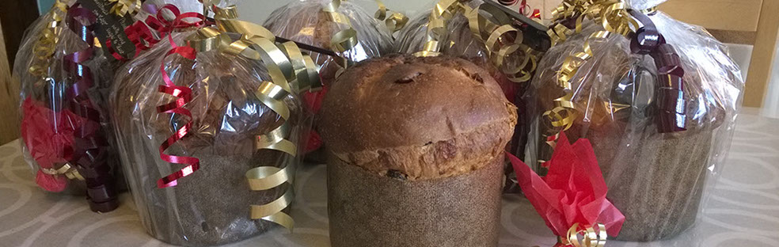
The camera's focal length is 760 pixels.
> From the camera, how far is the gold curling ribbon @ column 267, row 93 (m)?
around 0.766 meters
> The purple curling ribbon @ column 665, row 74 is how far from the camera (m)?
around 0.749 meters
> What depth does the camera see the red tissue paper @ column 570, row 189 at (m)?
around 0.766 meters
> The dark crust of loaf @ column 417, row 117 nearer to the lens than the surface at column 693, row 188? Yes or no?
yes
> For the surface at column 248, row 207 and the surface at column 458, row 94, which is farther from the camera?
the surface at column 248, row 207
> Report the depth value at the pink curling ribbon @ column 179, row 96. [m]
around 0.766 meters
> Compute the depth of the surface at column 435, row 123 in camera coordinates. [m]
around 0.702 meters
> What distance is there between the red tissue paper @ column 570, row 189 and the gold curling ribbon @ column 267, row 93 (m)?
around 0.318 meters
